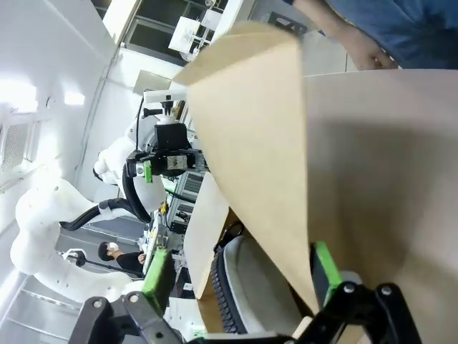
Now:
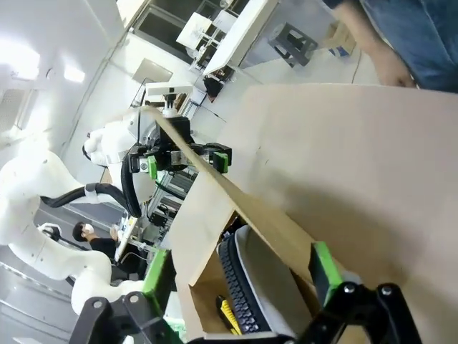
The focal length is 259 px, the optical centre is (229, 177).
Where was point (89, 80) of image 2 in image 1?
[90, 101]
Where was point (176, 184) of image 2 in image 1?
[191, 190]
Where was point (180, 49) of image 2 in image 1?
[174, 55]
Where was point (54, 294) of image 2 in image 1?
hidden
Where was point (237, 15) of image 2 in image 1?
[222, 11]
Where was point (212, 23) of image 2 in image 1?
[200, 24]
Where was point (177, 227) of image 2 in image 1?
[190, 237]
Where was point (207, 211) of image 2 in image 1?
[213, 218]
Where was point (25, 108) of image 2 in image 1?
[31, 141]
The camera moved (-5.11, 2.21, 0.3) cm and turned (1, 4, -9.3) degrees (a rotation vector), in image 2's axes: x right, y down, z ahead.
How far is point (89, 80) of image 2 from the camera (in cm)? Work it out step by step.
In image 1: (90, 101)
Lens distortion: too large to triangulate
Depth by eye ~ 446.4 cm
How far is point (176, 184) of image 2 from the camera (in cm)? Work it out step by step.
In image 1: (191, 190)
Lens distortion: small
Corrected for the turn = (191, 190) rotated by (-1, -4, 9.3) degrees = (170, 187)
Parallax in x = 170 - 176 = -6 px, too small to triangulate
Depth by eye ~ 243.5 cm
